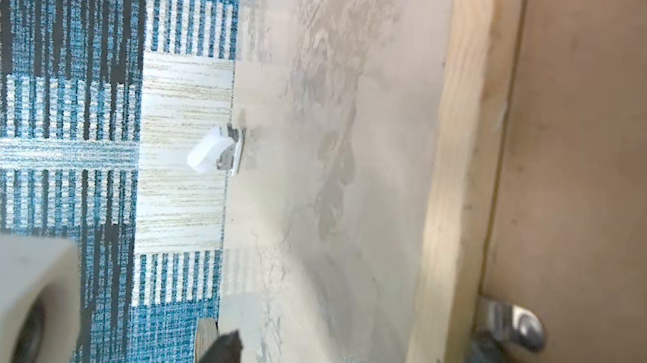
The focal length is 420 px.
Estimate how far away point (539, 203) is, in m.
0.087
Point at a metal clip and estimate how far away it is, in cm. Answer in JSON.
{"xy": [512, 324], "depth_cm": 9.1}
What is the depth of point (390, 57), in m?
0.163
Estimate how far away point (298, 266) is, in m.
0.254
